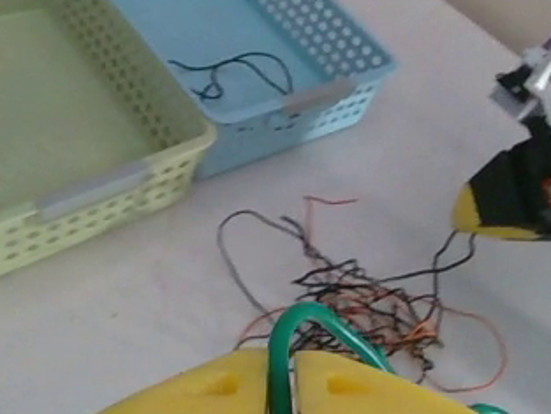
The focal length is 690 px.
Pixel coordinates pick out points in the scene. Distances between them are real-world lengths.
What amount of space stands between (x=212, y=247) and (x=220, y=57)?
0.748ft

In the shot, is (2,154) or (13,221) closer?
(13,221)

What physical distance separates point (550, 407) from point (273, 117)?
0.302 m

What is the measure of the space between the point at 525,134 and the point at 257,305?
0.382 m

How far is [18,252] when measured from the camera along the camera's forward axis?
0.464 m

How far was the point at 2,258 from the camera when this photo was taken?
1.501 ft

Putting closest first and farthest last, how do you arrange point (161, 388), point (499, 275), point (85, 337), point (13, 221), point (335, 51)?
point (161, 388), point (13, 221), point (85, 337), point (499, 275), point (335, 51)

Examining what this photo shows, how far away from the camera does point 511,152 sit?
491 mm

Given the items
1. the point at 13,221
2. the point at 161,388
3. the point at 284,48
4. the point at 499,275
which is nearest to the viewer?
the point at 161,388

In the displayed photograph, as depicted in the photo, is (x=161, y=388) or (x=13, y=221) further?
(x=13, y=221)

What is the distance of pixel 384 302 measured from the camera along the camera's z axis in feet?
1.805

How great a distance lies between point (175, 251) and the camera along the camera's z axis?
533mm

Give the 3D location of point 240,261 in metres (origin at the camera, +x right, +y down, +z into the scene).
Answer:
(-0.027, 0.041, 0.542)

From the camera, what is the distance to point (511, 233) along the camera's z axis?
502 millimetres

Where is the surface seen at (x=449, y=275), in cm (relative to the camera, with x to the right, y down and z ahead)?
(14.5, 5.6, 58.5)

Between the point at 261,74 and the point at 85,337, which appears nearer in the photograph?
the point at 85,337

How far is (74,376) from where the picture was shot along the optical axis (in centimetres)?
45.5

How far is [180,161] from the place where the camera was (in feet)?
1.636

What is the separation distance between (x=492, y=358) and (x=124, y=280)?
0.932 feet

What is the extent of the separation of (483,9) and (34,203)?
662 millimetres

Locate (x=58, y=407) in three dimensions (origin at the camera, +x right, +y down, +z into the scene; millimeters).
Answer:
(-133, 123, 441)

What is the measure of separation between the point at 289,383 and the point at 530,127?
43.5 centimetres

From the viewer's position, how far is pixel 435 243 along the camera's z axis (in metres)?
0.604
